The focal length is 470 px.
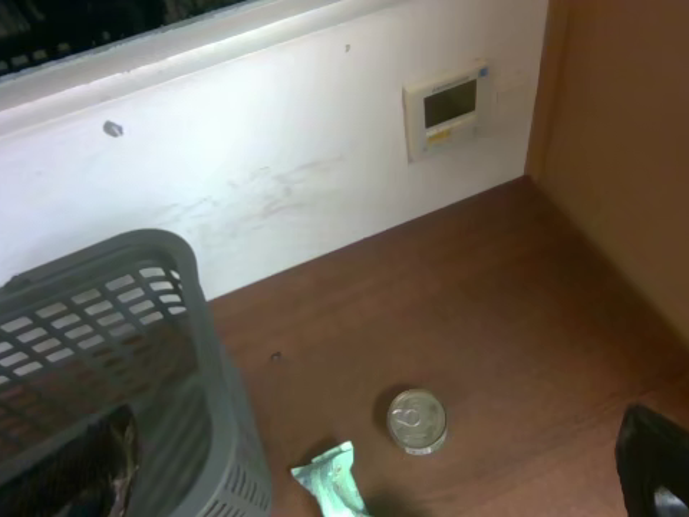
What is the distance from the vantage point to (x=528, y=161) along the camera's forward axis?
806 millimetres

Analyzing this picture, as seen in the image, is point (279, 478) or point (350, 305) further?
point (350, 305)

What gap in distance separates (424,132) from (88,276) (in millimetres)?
465

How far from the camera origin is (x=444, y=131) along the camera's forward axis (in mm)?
686

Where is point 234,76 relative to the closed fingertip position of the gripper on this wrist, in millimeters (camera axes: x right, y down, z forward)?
(-128, -236, 430)

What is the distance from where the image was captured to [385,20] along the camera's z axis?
1.753 feet

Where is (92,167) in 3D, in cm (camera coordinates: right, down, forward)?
(-28.2, -10.3, 54.6)

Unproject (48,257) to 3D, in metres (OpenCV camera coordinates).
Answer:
(-0.372, -0.001, 0.615)

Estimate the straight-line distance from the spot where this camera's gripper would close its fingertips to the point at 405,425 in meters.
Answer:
0.52

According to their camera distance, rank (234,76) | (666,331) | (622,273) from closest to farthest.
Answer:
(234,76) → (666,331) → (622,273)

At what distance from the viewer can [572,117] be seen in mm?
668

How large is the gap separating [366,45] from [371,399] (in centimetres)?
45.3

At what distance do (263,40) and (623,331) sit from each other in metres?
0.60

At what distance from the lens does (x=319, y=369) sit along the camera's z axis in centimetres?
67.4

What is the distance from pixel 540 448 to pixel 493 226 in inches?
14.37

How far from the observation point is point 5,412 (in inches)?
23.05

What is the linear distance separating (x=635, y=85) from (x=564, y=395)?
0.40 meters

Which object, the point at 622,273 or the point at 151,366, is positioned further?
the point at 622,273

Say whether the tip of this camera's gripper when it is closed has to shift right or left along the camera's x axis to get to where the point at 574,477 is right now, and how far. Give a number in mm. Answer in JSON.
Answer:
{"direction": "right", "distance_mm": 267}

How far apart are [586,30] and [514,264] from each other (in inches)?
13.51

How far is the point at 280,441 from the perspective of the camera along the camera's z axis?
621 millimetres

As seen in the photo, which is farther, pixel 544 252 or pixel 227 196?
pixel 544 252

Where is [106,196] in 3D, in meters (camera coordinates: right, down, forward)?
(-0.283, -0.075, 0.580)

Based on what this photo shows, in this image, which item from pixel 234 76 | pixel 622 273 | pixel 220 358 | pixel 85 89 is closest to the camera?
pixel 220 358

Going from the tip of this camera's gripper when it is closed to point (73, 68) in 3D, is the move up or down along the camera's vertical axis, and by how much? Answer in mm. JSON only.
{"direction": "up", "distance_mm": 221}

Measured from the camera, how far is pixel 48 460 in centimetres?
7.4

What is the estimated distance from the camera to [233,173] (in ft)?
2.03
